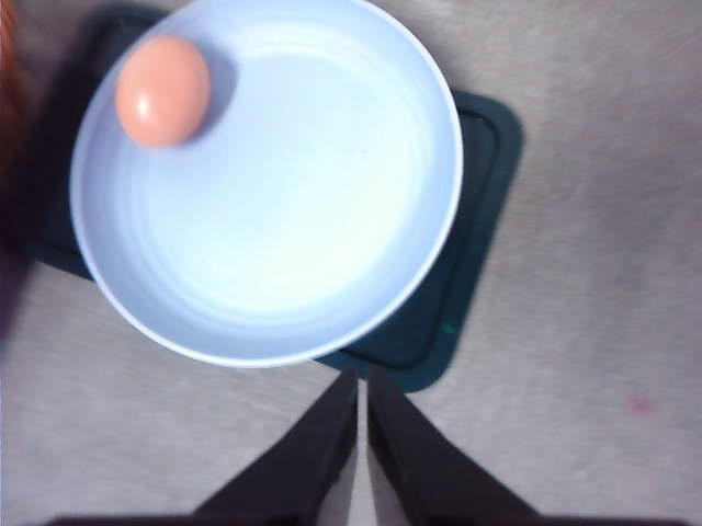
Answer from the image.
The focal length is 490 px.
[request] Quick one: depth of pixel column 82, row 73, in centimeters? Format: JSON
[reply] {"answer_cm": 28.9}
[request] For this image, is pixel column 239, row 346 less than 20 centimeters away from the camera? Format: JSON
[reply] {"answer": false}
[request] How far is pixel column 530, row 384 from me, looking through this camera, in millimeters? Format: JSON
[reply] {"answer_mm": 250}
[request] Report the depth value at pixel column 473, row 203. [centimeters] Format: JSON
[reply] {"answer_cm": 26.2}
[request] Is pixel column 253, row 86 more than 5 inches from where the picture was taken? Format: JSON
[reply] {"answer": true}
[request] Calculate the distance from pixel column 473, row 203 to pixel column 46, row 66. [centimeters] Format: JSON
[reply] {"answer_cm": 26.4}
